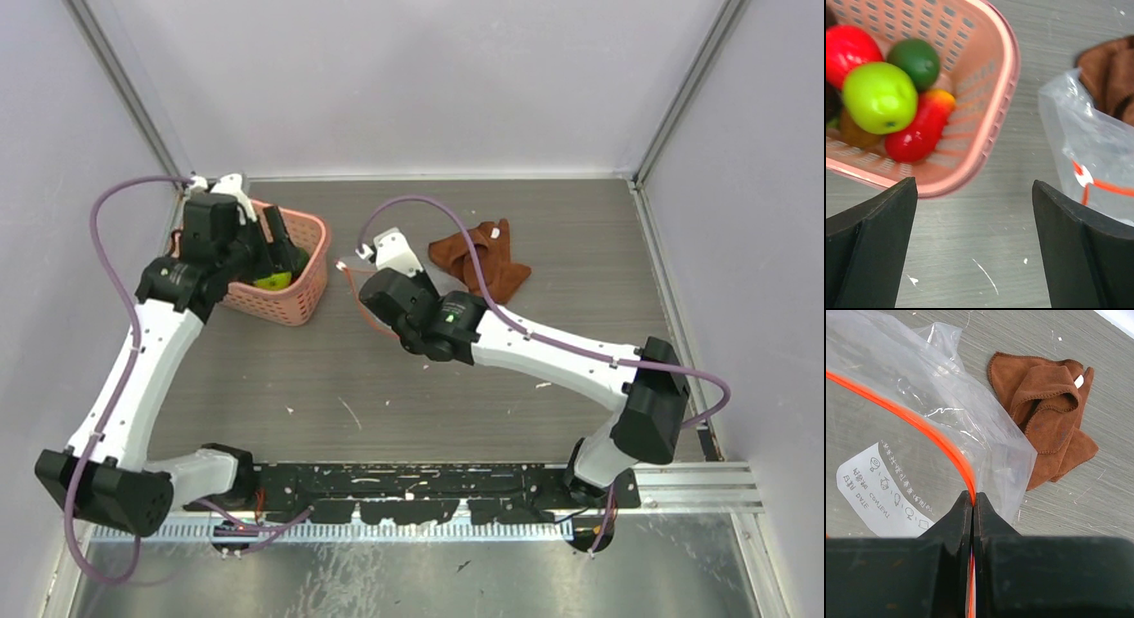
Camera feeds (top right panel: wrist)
Give the depth of the green apple at (x=880, y=96) relative to the camera. In inches, please.
Estimated at 10.1 inches.
narrower than 7 inches, the green apple at (x=880, y=96)?
Yes.
dist the basket at (x=990, y=103) to the green apple at (x=880, y=96) in inches?
Somewhere around 4.5 inches.
